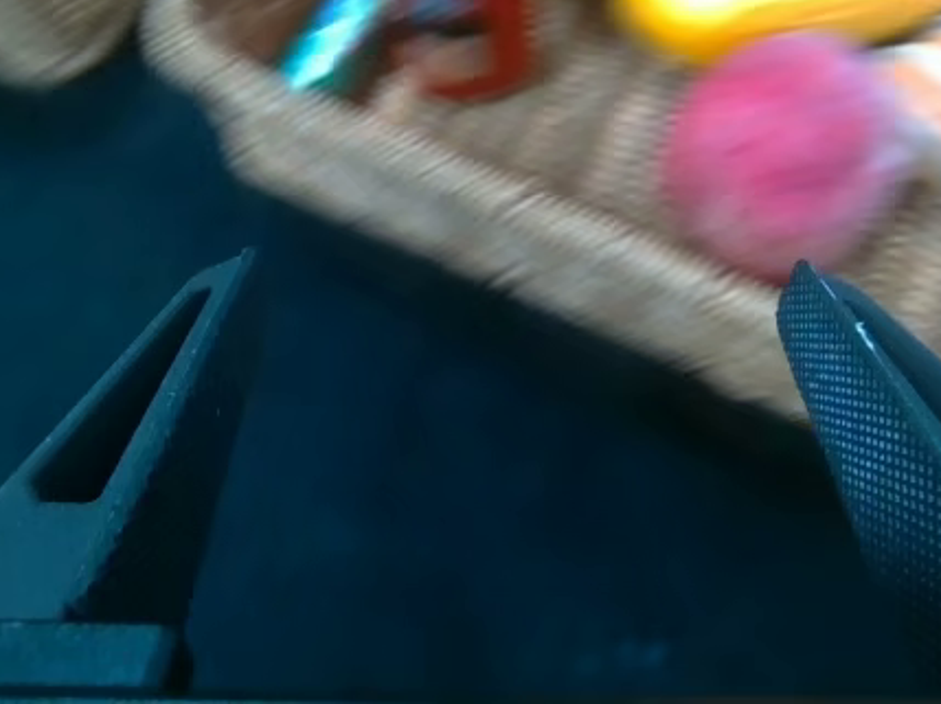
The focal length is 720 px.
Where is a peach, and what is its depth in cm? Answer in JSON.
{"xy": [786, 152], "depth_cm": 18.6}
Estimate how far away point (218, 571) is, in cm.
23.5
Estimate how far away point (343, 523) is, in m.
0.236
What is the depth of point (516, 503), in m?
0.233
